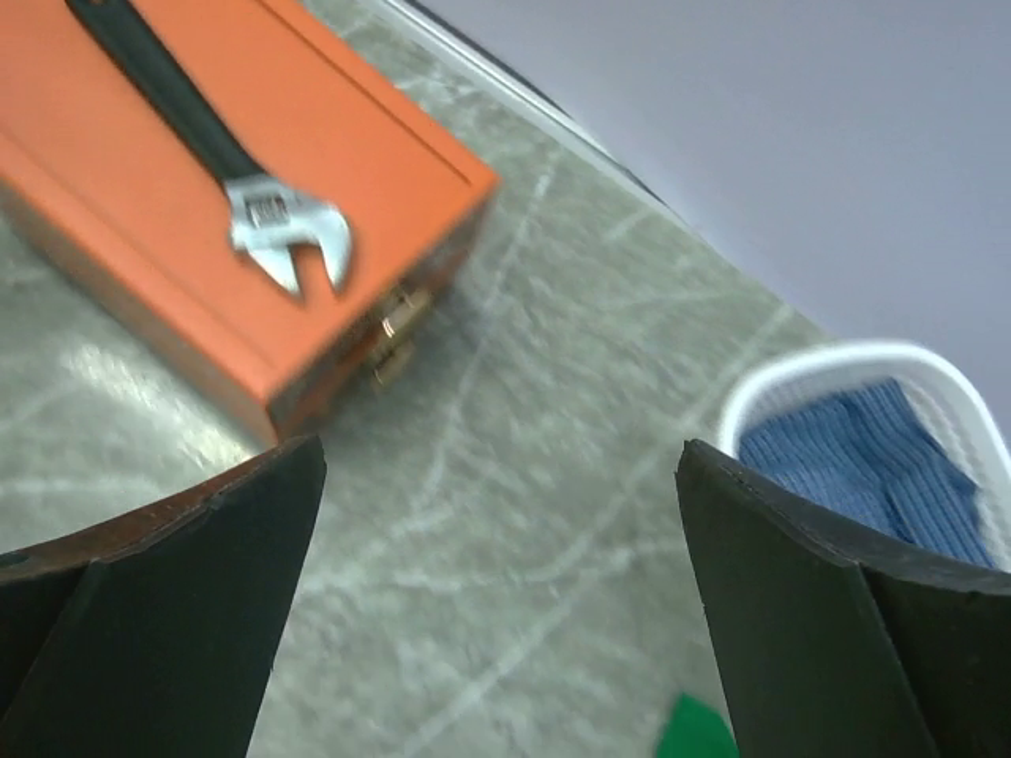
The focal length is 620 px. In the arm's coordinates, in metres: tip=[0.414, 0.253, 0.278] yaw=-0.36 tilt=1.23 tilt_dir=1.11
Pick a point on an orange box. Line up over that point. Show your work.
Orange box: at (103, 188)
Going straight down, the gripper lands at: (399, 542)
Gap right in the picture ≈ -0.146 m
Gap up in the picture ≈ 0.131 m
Picture right, in the arm's axes = (cos(yaw), sin(yaw)) = (cos(-0.36), sin(-0.36)) = (0.936, -0.352)
Picture up, in the arm's axes = (-sin(yaw), cos(yaw)) = (0.352, 0.936)
Move = gap right × picture right + gap up × picture up = -0.146 × (0.936, -0.352) + 0.131 × (0.352, 0.936) = (-0.091, 0.174) m
New position = tip + move = (0.414, 0.253) + (-0.091, 0.174) = (0.323, 0.427) m
Distance to move = √((-0.091)² + 0.174²) = 0.196 m
Lined up to begin with (within 0.02 m)? 0.196 ≥ 0.02, so no
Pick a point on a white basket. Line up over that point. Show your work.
White basket: at (950, 406)
Going straight down, the gripper lands at: (399, 542)
Gap right in the picture ≈ 0.389 m
Gap up in the picture ≈ 0.098 m
Picture right, in the arm's axes = (cos(yaw), sin(yaw)) = (cos(-0.36), sin(-0.36)) = (0.936, -0.352)
Picture up, in the arm's axes = (-sin(yaw), cos(yaw)) = (0.352, 0.936)
Move = gap right × picture right + gap up × picture up = 0.389 × (0.936, -0.352) + 0.098 × (0.352, 0.936) = (0.399, -0.045) m
New position = tip + move = (0.414, 0.253) + (0.399, -0.045) = (0.813, 0.208) m
Distance to move = √(0.399² + (-0.045)²) = 0.402 m
Lined up to begin with (within 0.02 m)? 0.402 ≥ 0.02, so no
